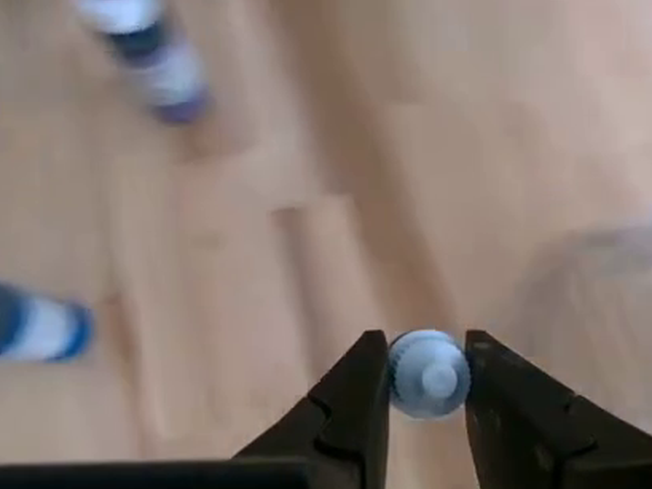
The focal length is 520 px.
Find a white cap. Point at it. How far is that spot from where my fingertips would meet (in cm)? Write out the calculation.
Where the fingertips would meet: pixel (430, 351), depth ≈ 10.9 cm
White cap: pixel (428, 375), depth ≈ 9.6 cm
Forward = object depth - fingertip depth = 9.6 - 10.9 = -1.3 cm
Right of the fingertips ≈ -0.2 cm
Down from the fingertips ≈ 0.2 cm
Total distance = √(forward² + right² + down²) = √((-1.3)² + (-0.2)² + 0.2²) = 1.3 cm
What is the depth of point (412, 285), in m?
0.299
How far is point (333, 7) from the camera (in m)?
0.333
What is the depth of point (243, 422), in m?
0.278
